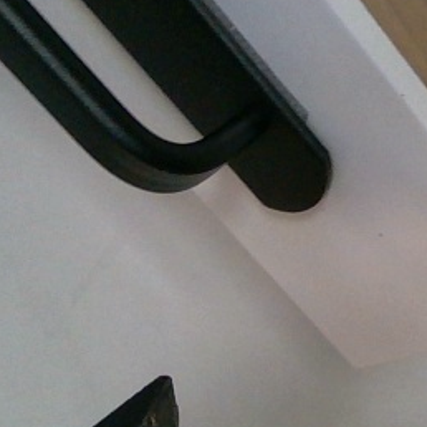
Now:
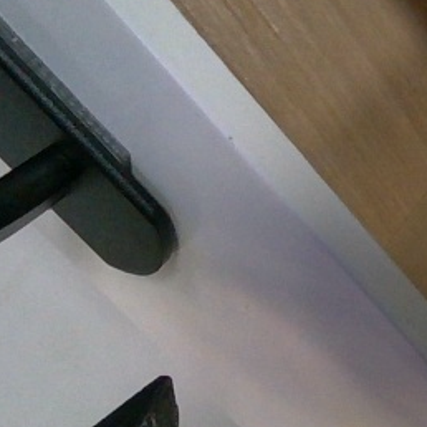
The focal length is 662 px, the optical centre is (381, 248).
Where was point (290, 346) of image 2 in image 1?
[414, 263]
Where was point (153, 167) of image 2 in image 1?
[327, 122]
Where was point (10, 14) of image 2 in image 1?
[232, 8]
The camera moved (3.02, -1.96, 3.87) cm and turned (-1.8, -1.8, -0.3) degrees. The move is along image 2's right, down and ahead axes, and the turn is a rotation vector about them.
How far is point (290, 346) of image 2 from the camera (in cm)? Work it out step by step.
Same point in image 1: (414, 263)
Lens distortion: small
With the camera's turn undone = (414, 263) rotated by (1.8, 1.8, 0.3) degrees = (435, 242)
Disparity in x = 435 - 290 = 145 px
Pixels from centre = 435 - 381 = 54 px
Depth = (focal length * move right - pixels from centre * move ahead) / disparity = (662 * 3.02 - 54 * 3.87) / 145 = (1999.24 - 208.98) / 145 = 1790.26 / 145 = 12.3 cm
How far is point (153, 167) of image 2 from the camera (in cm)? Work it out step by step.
Same point in image 1: (327, 122)
Lens distortion: small
With the camera's turn undone = (327, 122) rotated by (1.8, 1.8, 0.3) degrees = (348, 100)
Disparity in x = 348 - 153 = 195 px
Pixels from centre = 348 - 381 = -33 px
Depth = (focal length * move right - pixels from centre * move ahead) / disparity = (662 * 3.02 - (-33) * 3.87) / 195 = (1999.24 - (-127.71)) / 195 = 2126.95 / 195 = 10.9 cm
